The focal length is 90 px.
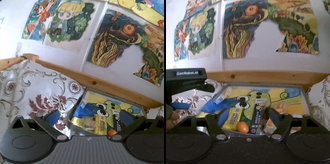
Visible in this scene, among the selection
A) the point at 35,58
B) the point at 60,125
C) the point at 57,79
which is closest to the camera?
the point at 60,125

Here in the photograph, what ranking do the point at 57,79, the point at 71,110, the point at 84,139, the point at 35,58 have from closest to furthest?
the point at 84,139
the point at 71,110
the point at 57,79
the point at 35,58

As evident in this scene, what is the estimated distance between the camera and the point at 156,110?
0.377 m

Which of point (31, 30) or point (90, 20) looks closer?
point (90, 20)

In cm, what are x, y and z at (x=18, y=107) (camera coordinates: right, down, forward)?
(-19.3, 7.1, 22.8)

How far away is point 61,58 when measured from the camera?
551mm

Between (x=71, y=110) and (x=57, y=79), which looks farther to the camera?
(x=57, y=79)

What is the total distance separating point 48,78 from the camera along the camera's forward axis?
359 millimetres

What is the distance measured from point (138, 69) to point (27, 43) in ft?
2.562

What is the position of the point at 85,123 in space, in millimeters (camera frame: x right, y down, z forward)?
(9, 144, 302)

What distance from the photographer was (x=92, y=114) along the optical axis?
38.5cm

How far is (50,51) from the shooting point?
552 millimetres

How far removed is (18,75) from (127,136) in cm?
38.9

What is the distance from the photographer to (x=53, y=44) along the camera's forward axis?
537mm

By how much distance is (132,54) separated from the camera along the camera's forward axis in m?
0.470

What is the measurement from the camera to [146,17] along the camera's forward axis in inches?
14.81

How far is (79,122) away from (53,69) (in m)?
0.321

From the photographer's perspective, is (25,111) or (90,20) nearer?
(25,111)

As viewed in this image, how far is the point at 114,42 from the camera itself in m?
0.474

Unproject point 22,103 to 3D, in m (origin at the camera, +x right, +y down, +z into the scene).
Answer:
(-0.187, 0.063, 0.247)

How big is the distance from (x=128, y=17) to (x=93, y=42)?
287 mm

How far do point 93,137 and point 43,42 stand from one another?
24.89 inches

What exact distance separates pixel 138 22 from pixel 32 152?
2.190ft
